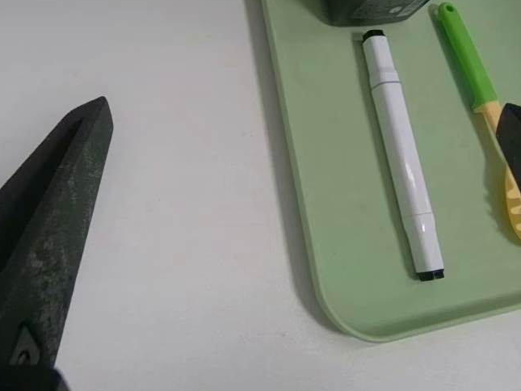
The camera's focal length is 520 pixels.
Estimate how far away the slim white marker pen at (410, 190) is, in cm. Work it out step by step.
Actual span ≈ 15.2 cm
Edge pixels: (372, 30), (432, 279)
Apparent span = sqrt((432 - 372)^2 + (279 - 30)^2) = 256 px
Distance from the camera = focal length * actual span / apparent span = 520 * 15.2 / 256 = 30.9 cm
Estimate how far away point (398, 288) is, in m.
0.29
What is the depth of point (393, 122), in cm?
30.9
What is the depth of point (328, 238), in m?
0.28
